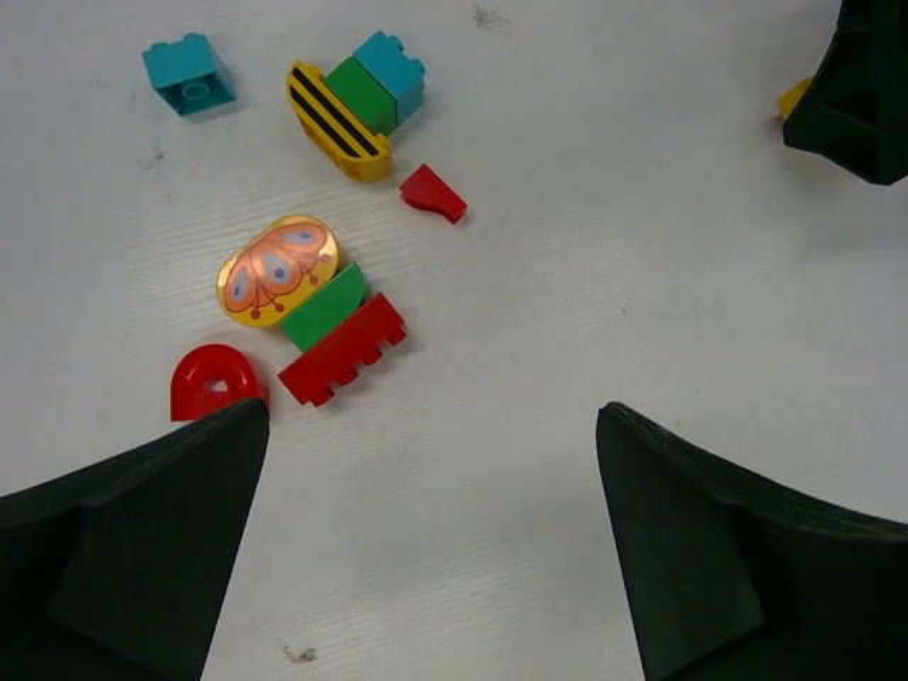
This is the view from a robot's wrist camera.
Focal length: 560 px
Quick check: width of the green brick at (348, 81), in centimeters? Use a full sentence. To fit around the green brick at (348, 81), the fingers should spread 2.0 centimeters.
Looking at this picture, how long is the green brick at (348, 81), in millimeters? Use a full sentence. The longest visible dimension of the green brick at (348, 81) is 39 millimeters.
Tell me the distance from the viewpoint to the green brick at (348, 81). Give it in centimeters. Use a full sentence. The green brick at (348, 81) lies at roughly 26.7 centimeters from the camera.
